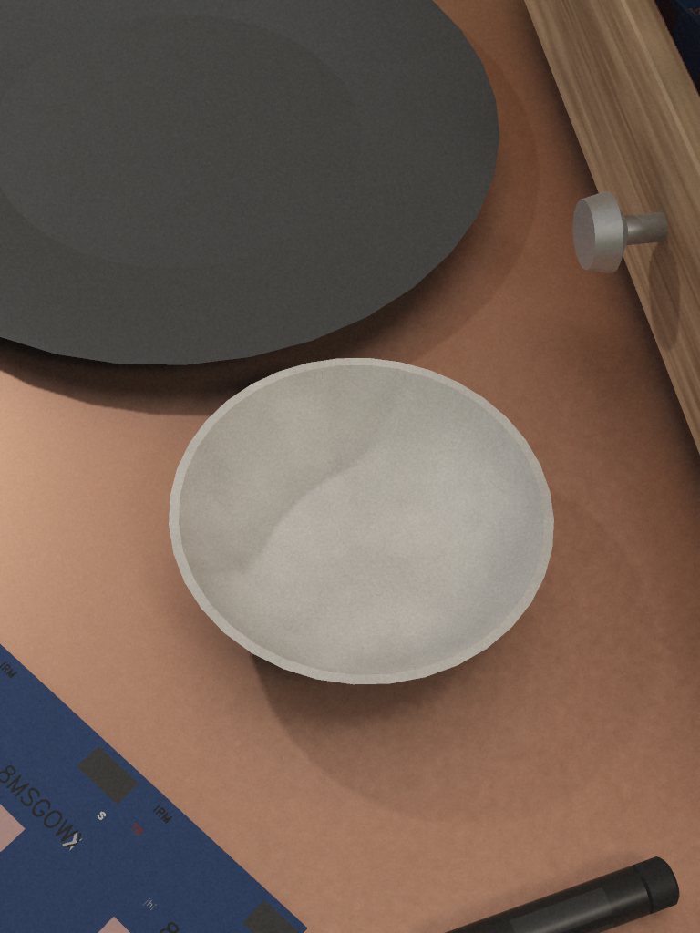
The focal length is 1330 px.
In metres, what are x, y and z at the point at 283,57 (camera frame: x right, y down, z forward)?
(-0.028, -0.173, 0.563)

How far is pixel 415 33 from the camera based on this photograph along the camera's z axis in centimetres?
56.2

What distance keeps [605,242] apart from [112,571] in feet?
0.640

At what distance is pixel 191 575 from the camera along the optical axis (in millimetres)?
394

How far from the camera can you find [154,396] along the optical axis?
0.465 metres

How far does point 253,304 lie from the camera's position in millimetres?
475

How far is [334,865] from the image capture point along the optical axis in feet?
1.230

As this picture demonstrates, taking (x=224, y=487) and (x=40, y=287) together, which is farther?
(x=40, y=287)

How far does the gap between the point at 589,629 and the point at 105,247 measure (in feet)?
0.748

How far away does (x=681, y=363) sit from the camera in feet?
1.494

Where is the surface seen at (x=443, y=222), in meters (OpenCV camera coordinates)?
(0.035, -0.092, 0.499)

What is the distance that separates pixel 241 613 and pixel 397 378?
3.83 inches

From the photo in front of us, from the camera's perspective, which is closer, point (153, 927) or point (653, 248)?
point (153, 927)

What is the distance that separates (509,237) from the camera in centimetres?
51.5

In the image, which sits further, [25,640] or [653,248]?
[653,248]

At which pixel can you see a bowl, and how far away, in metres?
(361, 521), 0.435 metres

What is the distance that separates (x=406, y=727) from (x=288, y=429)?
0.107 metres

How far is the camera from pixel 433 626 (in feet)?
1.349
